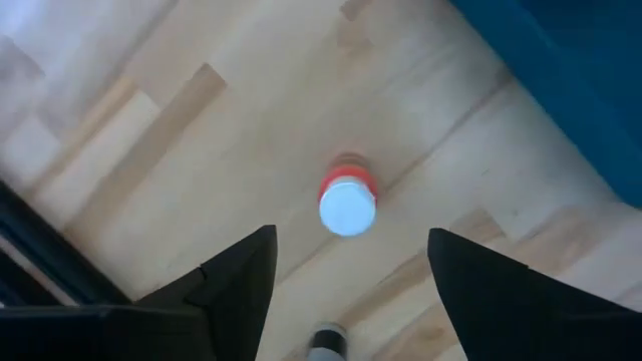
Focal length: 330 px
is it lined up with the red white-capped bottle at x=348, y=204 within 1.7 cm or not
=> Yep
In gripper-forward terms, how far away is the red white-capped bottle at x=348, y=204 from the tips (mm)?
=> 45 mm
